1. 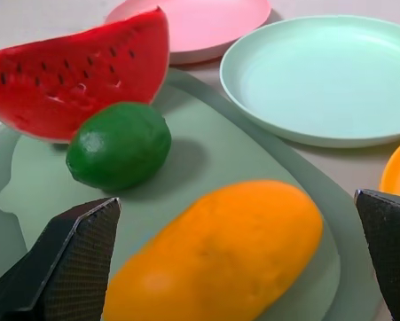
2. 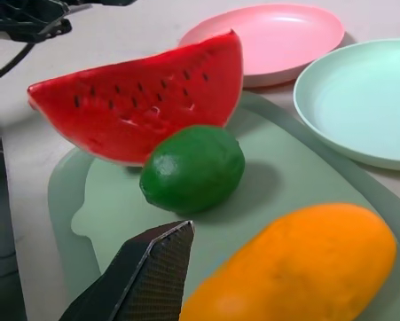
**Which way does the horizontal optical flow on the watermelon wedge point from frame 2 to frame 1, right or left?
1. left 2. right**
1

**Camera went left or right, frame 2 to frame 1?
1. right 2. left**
1

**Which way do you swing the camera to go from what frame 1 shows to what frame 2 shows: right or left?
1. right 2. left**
2

